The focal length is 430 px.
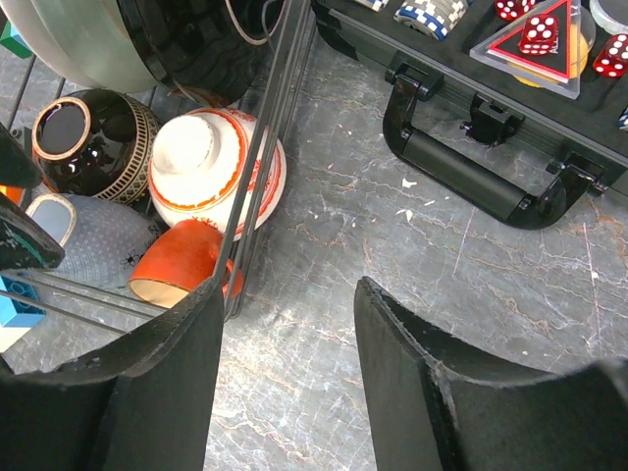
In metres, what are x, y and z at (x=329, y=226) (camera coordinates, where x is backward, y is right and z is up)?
(-0.339, 0.012, 0.007)

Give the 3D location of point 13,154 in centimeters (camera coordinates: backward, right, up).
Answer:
(-22.8, -16.9, 4.6)

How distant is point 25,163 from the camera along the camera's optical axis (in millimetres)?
238

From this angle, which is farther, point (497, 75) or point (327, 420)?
point (327, 420)

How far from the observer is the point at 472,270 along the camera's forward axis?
1.008 ft

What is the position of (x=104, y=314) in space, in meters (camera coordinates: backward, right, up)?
(-0.370, -0.188, -0.071)

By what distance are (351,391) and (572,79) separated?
24.9cm

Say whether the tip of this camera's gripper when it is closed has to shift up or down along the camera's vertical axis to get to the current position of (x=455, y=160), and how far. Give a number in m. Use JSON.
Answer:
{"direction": "up", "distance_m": 0.070}

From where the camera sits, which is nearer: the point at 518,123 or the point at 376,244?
the point at 518,123

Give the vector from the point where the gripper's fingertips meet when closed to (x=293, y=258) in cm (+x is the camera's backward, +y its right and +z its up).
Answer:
(-19.1, -0.7, -0.1)

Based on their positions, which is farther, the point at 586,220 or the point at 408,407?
the point at 586,220

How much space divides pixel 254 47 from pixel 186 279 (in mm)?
174

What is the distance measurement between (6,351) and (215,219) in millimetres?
267

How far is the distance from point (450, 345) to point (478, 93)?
0.761ft

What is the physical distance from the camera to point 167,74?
0.876 feet

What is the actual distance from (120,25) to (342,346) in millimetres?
280

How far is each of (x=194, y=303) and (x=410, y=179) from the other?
25.1 centimetres

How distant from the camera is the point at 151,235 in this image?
32.9 cm

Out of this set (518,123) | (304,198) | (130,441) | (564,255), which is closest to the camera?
(130,441)

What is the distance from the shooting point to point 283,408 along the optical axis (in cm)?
31.6

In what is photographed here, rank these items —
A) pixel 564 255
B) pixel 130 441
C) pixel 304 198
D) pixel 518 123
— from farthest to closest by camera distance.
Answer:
pixel 304 198 > pixel 564 255 > pixel 518 123 > pixel 130 441

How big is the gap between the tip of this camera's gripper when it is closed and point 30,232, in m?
0.134

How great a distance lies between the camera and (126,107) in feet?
1.107

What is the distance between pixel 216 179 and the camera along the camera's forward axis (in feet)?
0.953

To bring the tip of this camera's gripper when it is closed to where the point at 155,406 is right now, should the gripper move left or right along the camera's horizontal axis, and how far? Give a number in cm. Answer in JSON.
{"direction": "left", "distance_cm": 1.9}

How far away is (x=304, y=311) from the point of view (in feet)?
1.078

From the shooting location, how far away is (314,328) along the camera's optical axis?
1.063ft
